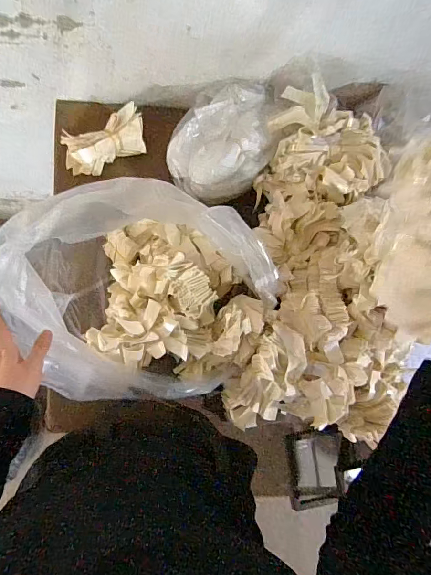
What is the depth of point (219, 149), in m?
0.718
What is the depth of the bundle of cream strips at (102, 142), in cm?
75.3
